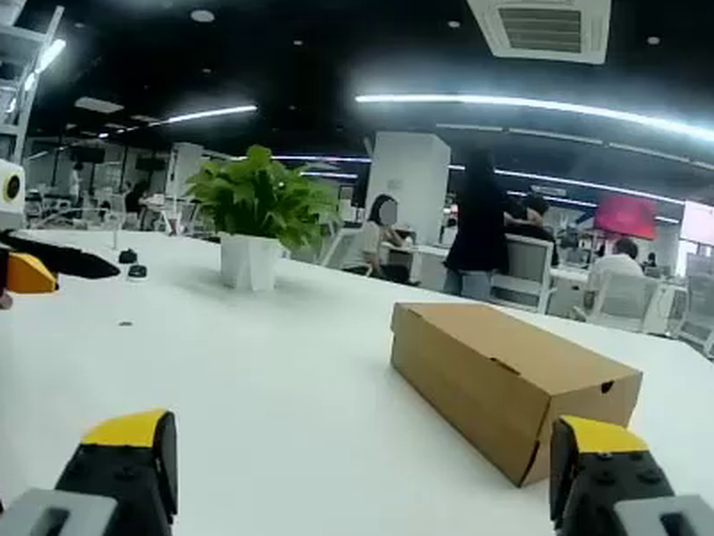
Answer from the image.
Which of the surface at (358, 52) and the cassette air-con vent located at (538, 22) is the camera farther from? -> The surface at (358, 52) is further away.
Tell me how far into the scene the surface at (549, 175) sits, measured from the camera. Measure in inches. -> 182.9 in.
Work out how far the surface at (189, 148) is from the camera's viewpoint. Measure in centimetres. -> Depth: 500.4 cm.
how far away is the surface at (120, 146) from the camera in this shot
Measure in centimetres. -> Close to 491.3 cm.
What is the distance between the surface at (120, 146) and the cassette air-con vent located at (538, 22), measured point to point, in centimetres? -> approx 586.3 cm
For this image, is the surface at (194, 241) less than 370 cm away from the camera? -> yes
